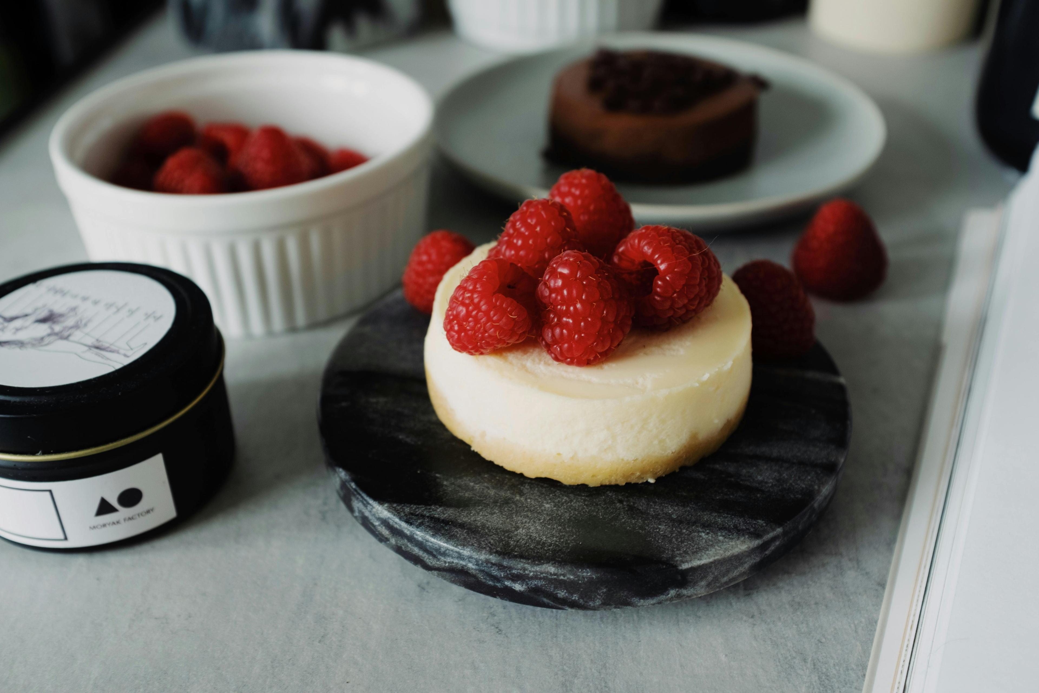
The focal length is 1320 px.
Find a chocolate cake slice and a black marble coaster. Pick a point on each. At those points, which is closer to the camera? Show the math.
Chocolate cake slice: at (654, 116), depth ≈ 37.9 cm
Black marble coaster: at (574, 519), depth ≈ 25.6 cm
Compare the depths: 25.6 < 37.9
Closer: black marble coaster
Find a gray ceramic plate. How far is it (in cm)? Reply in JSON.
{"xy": [772, 185], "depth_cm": 38.9}
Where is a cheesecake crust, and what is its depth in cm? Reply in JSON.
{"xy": [585, 466], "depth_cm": 26.2}
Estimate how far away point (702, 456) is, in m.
0.270
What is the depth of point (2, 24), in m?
0.447
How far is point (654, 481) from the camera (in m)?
0.265
